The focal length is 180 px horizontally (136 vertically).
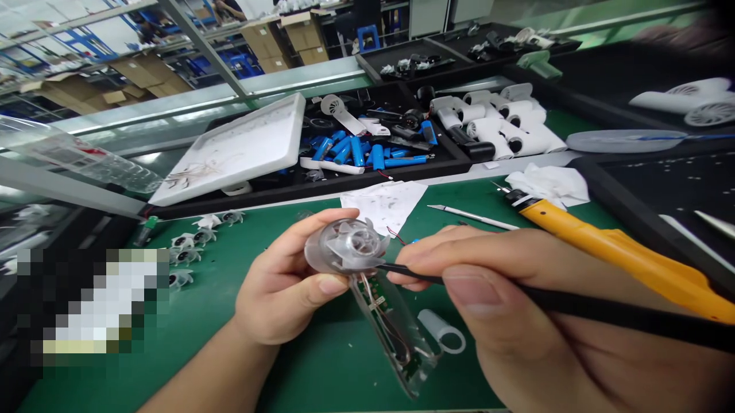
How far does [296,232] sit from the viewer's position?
0.117 metres

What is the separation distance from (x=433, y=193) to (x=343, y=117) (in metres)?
0.251

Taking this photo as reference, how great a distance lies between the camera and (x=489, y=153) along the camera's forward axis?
0.917ft

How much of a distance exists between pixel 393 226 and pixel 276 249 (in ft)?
0.551

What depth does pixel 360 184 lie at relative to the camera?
0.278m

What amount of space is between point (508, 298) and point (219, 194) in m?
0.397

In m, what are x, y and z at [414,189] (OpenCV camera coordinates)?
(0.075, -0.036, 0.284)

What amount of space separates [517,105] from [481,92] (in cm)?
8.9

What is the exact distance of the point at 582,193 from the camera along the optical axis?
0.230 meters

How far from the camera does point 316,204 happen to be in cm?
30.0

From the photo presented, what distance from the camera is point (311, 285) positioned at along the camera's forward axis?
109 mm

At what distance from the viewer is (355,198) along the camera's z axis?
0.951ft

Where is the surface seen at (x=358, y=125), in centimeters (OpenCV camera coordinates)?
(-1.6, -19.6, 32.8)

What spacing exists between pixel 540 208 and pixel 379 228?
19.4 centimetres

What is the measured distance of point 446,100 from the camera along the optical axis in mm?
386

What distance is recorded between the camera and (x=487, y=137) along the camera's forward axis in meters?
0.312

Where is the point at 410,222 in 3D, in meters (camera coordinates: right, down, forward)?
(0.061, 0.030, 0.253)
